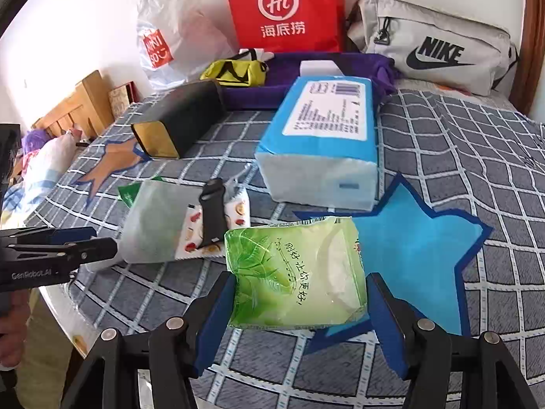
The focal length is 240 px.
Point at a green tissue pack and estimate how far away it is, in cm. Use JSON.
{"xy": [296, 273], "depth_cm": 11.5}
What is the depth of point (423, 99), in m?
0.314
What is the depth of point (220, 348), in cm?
13.5
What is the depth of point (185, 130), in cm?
26.9
